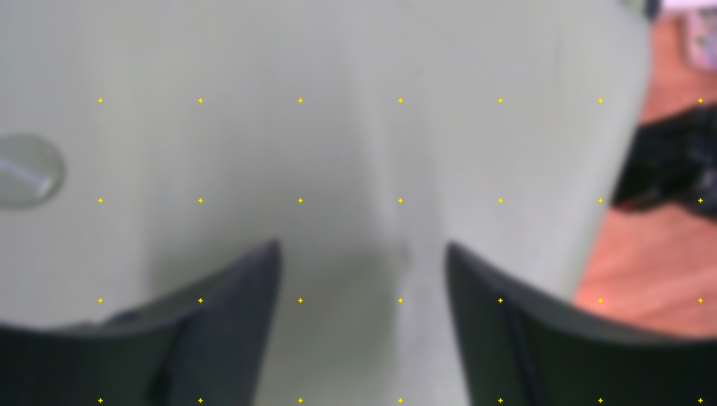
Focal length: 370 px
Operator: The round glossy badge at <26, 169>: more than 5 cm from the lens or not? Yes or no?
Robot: Yes
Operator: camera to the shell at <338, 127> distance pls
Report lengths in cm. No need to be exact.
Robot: 17
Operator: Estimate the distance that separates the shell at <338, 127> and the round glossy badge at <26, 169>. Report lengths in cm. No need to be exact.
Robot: 12
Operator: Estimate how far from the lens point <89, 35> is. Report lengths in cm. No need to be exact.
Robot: 15
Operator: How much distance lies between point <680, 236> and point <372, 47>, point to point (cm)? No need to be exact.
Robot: 59
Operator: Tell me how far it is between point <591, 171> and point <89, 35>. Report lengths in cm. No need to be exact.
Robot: 25
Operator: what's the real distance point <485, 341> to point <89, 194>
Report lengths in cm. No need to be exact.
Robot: 15
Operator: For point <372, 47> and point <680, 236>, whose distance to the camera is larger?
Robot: point <680, 236>
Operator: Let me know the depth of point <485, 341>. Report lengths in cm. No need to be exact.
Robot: 10
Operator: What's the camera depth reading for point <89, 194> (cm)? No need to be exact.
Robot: 14
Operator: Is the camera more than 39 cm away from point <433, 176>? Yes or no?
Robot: No
